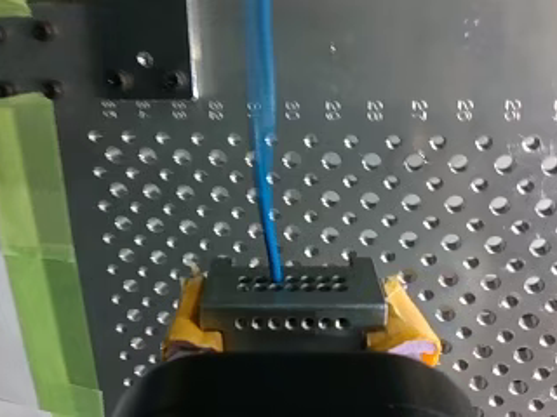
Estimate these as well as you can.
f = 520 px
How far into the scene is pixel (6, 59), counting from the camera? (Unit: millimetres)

288 mm

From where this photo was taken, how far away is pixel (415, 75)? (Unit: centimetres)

24 cm

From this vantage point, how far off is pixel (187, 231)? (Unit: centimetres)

29 cm

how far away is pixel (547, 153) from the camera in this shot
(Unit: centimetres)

24 cm

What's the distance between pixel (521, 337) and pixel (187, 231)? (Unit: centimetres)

18 cm

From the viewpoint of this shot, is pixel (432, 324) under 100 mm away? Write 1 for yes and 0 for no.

0

